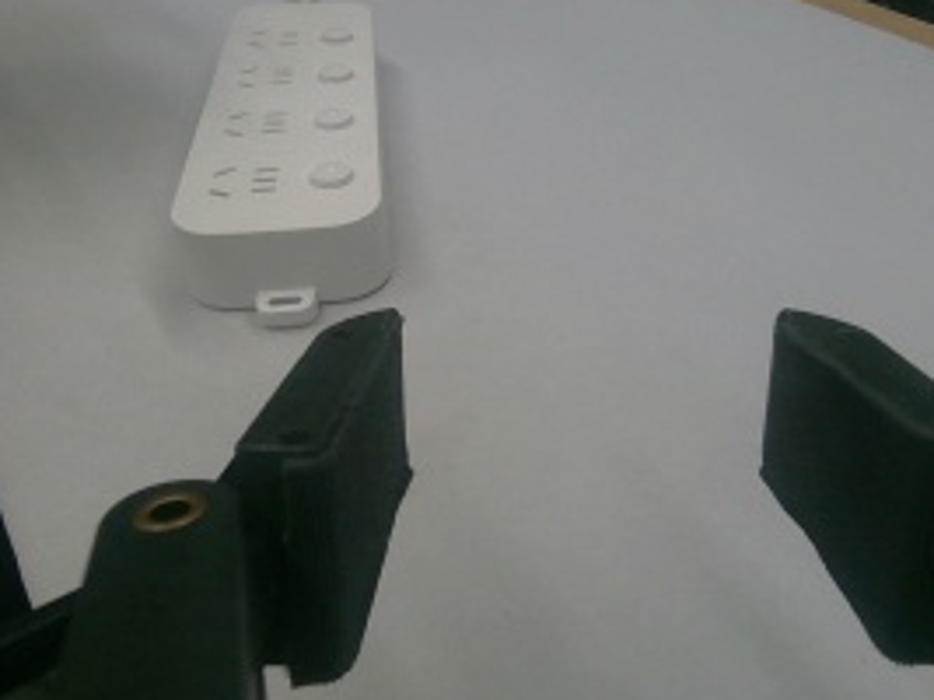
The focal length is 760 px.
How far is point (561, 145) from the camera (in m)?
0.333
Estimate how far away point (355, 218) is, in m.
0.235
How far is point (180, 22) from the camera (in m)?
0.421
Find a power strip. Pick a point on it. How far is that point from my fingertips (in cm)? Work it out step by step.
Where the fingertips would meet: at (565, 376), depth ≈ 11.2 cm
Power strip: at (278, 204), depth ≈ 23.9 cm
Ahead = object depth - fingertip depth = 23.9 - 11.2 = 12.7 cm
Right of the fingertips ≈ -8.0 cm
Down from the fingertips ≈ -4.5 cm
Total distance = √(ahead² + right² + down²) = √(12.7² + (-8.0)² + (-4.5)²) = 15.7 cm
